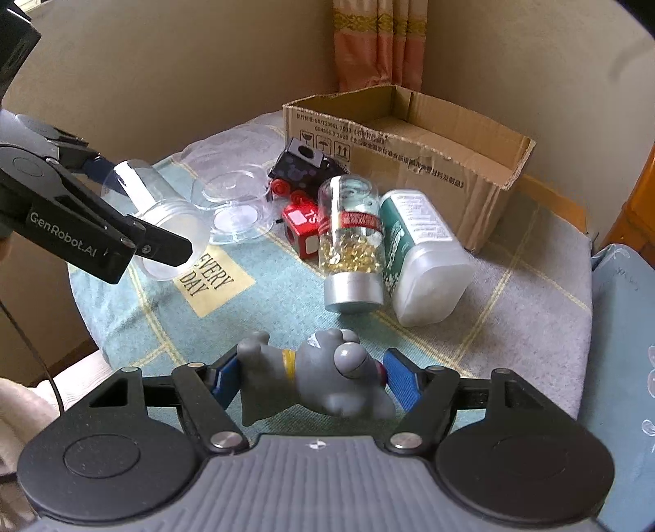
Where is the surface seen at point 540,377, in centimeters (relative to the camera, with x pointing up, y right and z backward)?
(-7.4, 17.2, -18.0)

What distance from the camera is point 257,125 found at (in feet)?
1.45

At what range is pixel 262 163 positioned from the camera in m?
0.36

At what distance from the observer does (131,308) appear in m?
0.22

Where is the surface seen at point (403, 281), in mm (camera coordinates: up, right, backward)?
(0, 56, -192)

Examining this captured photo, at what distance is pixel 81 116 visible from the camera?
39.4 cm

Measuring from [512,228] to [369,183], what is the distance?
205 millimetres

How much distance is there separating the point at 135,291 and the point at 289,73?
71.3 centimetres

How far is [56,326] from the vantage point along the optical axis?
56.9cm

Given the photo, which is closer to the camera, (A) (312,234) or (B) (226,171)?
(A) (312,234)

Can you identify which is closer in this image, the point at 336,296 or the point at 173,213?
the point at 173,213

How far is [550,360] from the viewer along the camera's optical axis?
18.8cm

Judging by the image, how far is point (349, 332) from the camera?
13.5 cm

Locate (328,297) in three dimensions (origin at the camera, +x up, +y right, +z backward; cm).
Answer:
(-1.0, 0.7, -19.7)

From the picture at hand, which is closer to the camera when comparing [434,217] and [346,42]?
[434,217]

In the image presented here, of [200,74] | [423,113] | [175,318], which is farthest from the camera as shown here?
[200,74]

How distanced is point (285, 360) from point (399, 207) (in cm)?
13.5

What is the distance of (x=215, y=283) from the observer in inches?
9.33

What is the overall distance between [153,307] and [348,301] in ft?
0.51

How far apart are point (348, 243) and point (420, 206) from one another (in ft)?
0.20

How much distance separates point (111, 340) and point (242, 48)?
2.233ft

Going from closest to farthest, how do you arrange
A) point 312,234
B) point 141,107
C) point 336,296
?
point 336,296 < point 312,234 < point 141,107

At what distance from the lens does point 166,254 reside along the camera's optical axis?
152 mm
